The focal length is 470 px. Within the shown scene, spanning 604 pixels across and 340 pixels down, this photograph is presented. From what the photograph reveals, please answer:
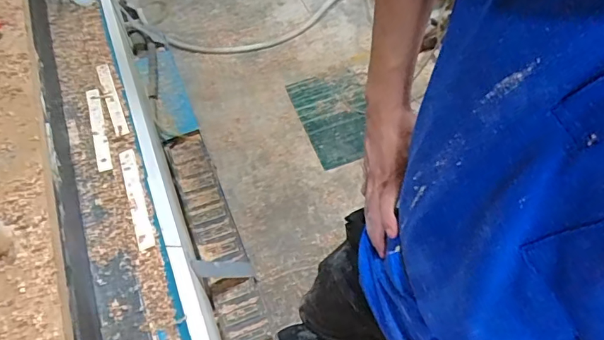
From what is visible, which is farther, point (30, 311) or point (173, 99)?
point (173, 99)

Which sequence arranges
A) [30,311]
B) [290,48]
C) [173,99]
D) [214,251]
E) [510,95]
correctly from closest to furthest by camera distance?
[510,95] < [30,311] < [214,251] < [173,99] < [290,48]

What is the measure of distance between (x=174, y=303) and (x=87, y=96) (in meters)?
0.482

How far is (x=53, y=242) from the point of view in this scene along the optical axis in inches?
23.84

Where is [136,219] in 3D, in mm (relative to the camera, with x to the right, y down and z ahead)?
(-272, 81, 767)

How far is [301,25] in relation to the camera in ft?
7.282

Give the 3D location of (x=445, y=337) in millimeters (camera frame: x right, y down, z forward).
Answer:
(122, 142, 398)

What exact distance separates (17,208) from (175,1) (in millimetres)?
2106

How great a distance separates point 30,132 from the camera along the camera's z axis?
715 mm

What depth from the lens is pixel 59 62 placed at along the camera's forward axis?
3.338ft

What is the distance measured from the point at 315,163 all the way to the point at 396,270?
1.310 meters

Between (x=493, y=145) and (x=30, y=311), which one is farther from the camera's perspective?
(x=30, y=311)

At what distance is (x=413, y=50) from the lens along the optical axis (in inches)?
20.85

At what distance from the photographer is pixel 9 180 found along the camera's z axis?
667 millimetres

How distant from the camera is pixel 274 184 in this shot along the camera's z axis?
69.57 inches

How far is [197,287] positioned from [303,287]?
531 mm

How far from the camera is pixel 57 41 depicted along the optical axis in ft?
3.503

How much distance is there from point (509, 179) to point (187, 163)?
1487 mm

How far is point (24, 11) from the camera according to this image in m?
0.918

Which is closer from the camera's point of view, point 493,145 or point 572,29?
point 572,29

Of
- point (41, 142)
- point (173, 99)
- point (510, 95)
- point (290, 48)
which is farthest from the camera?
point (290, 48)

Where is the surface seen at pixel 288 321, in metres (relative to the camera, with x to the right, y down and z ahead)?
(-0.044, 0.481, 1.480)

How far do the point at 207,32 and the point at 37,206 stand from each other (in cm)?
182.7
